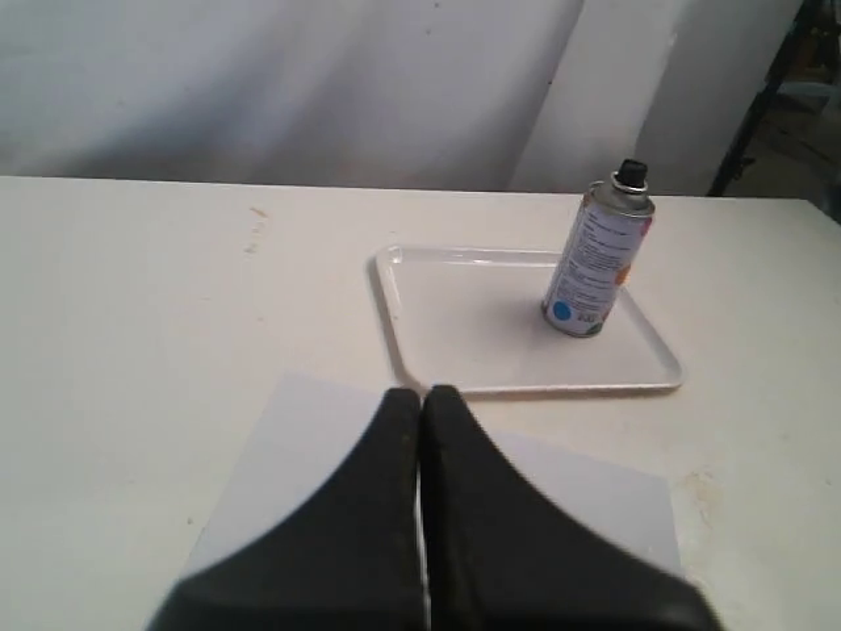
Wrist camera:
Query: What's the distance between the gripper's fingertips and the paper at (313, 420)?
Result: Roughly 0.363 m.
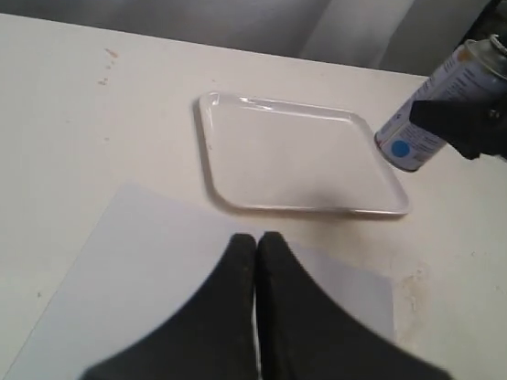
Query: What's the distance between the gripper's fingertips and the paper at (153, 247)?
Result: Roughly 0.315 m.
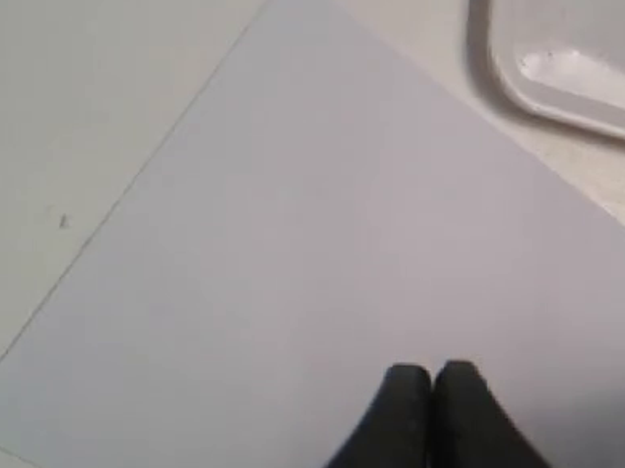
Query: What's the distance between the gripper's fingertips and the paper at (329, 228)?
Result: Roughly 0.210 m.
